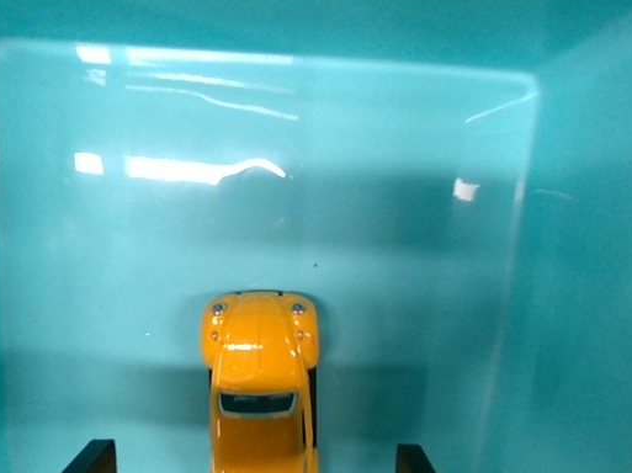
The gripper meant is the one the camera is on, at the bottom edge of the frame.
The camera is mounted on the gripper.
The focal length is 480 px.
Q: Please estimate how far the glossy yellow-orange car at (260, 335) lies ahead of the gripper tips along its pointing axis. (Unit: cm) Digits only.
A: 1.7
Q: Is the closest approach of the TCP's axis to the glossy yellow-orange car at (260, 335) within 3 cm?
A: no
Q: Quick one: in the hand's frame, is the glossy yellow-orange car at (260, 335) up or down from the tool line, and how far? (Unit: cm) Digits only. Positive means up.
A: 4.4
